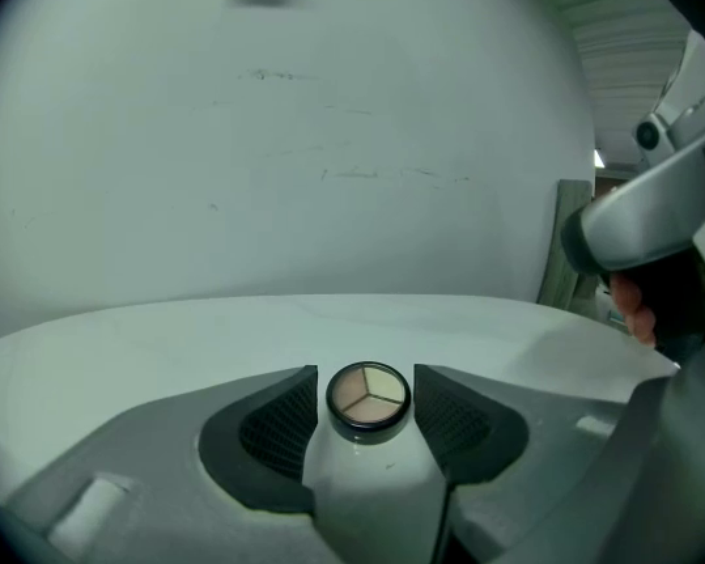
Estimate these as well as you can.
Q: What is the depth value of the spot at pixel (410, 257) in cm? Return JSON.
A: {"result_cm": 34.3}
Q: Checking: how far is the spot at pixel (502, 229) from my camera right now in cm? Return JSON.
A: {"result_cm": 41.4}
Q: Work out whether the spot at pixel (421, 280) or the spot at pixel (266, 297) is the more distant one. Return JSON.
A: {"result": "spot at pixel (421, 280)"}
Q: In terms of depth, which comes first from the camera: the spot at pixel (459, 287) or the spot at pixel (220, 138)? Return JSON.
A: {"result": "spot at pixel (220, 138)"}
